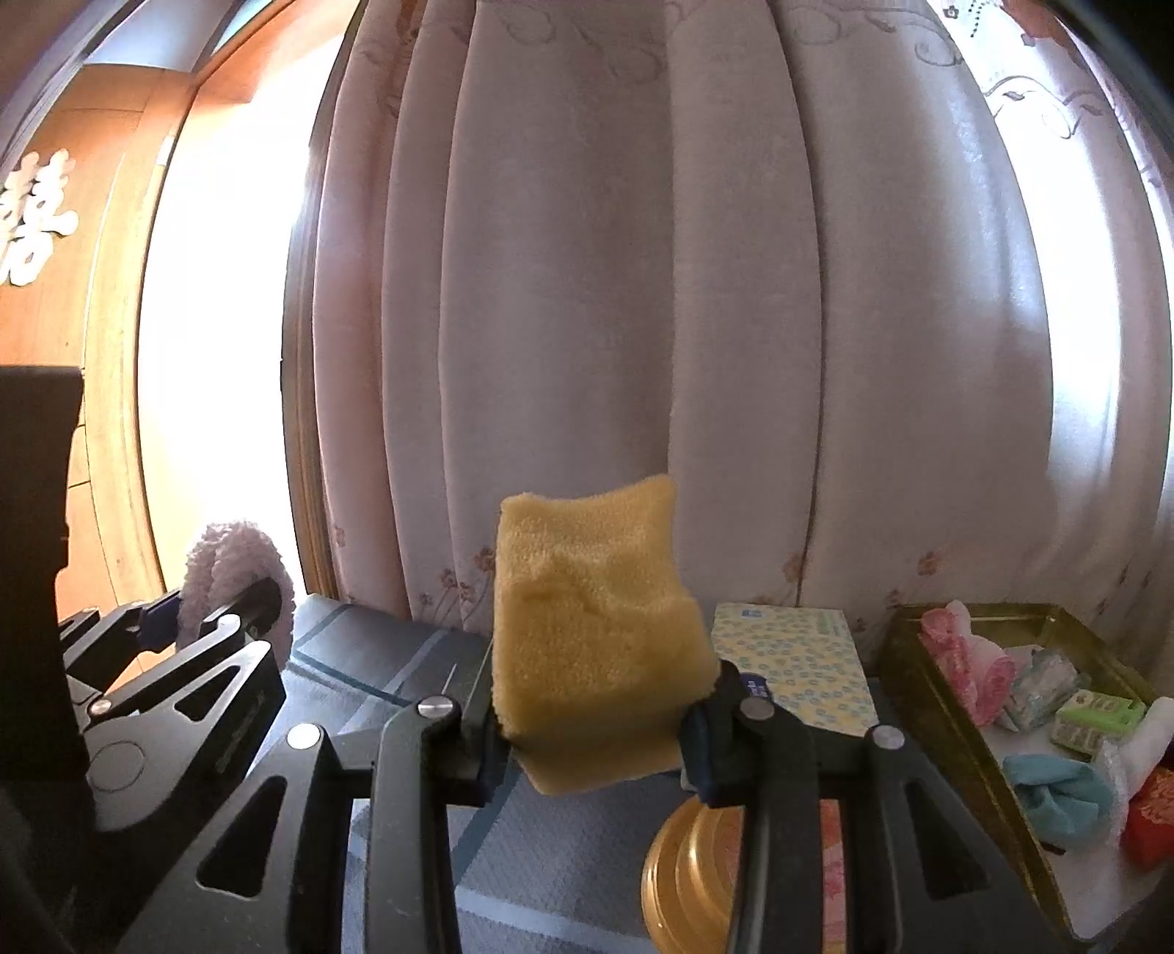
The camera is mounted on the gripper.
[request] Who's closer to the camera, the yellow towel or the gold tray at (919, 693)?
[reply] The yellow towel
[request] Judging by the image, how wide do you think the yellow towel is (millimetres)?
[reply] 39 millimetres
